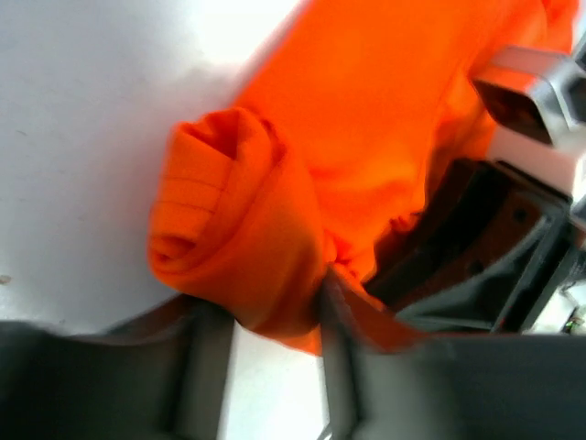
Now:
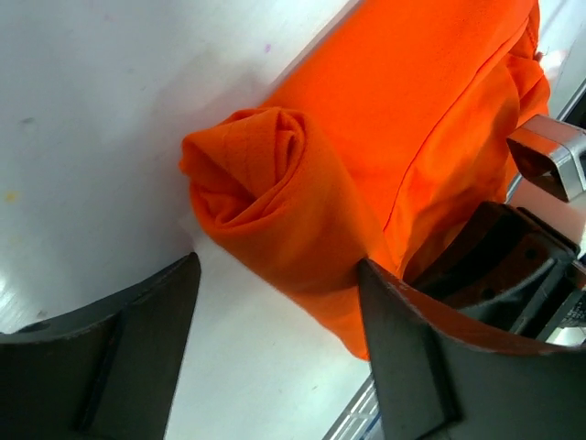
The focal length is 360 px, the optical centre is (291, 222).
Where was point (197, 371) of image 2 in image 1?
hidden
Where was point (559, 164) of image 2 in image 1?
moved
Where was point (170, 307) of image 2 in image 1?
on the gripper
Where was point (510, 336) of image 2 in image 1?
on the gripper
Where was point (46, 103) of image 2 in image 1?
out of view
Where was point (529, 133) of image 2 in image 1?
moved
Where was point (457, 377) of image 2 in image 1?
on the gripper
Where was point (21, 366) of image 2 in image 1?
on the gripper
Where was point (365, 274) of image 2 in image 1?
on the gripper
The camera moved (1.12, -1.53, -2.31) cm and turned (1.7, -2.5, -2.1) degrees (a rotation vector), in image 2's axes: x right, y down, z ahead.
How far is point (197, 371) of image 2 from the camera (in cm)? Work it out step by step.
In image 1: hidden, so can't triangulate
Estimated depth ≈ 18.3 cm
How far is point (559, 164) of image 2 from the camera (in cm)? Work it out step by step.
In image 1: it moved, so can't triangulate
Estimated depth ≈ 19.0 cm
